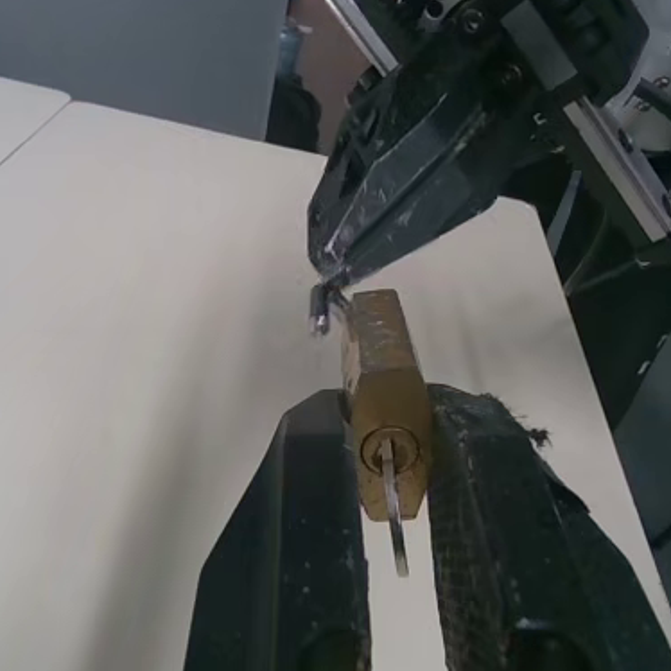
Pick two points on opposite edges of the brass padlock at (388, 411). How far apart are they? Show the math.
True size: about 3.5 cm
Edges: (376, 291), (399, 520)
Size in pixels = sqrt((399 - 376)^2 + (520 - 291)^2) = 230 px
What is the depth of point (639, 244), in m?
0.179
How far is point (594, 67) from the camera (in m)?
0.142
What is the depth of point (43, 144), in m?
0.496
